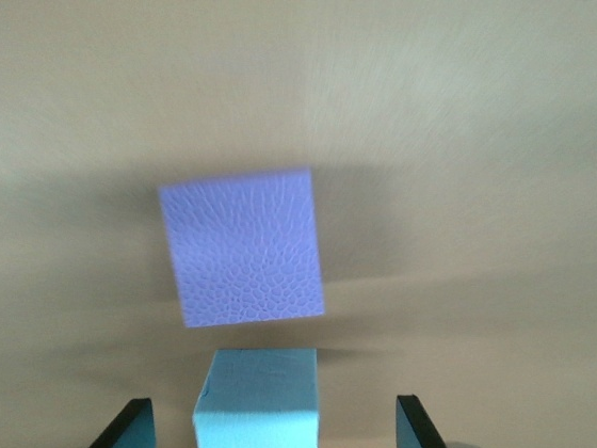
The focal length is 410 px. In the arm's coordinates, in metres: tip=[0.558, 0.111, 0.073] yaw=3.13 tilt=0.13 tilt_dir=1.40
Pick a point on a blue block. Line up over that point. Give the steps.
Blue block: pixel (258, 427)
Where the gripper would land: (285, 330)
Error right in the picture ~ -0.008 m
Error up in the picture ~ -0.014 m
Picture right, in the arm's axes = (cos(yaw), sin(yaw)) = (cos(3.13), sin(3.13)) = (-1.000, 0.012)
Picture up, in the arm's axes = (-sin(yaw), cos(yaw)) = (-0.012, -1.000)
Move = error right * picture right + error up * picture up = -0.008 * (-1.000, 0.012) + (-0.014) * (-0.012, -1.000) = (0.008, 0.014) m
Goal = tip + move = (0.558, 0.111) + (0.008, 0.014) = (0.566, 0.125) m
Distance to move = sqrt(0.008**2 + 0.014**2) = 0.016 m
Lined up before the move (within 0.02 m)? 0.016 < 0.02, so yes
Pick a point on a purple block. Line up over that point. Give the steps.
Purple block: pixel (243, 248)
Where the gripper would land: (285, 330)
Error right in the picture ~ -0.012 m
Error up in the picture ~ 0.063 m
Picture right, in the arm's axes = (cos(yaw), sin(yaw)) = (cos(3.13), sin(3.13)) = (-1.000, 0.012)
Picture up, in the arm's axes = (-sin(yaw), cos(yaw)) = (-0.012, -1.000)
Move = error right * picture right + error up * picture up = -0.012 * (-1.000, 0.012) + 0.063 * (-0.012, -1.000) = (0.011, -0.063) m
Goal = tip + move = (0.558, 0.111) + (0.011, -0.063) = (0.569, 0.048) m
Distance to move = sqrt(0.011**2 + (-0.063)**2) = 0.064 m
Lined up before the move (within 0.02 m)? 0.064 >= 0.02, so no
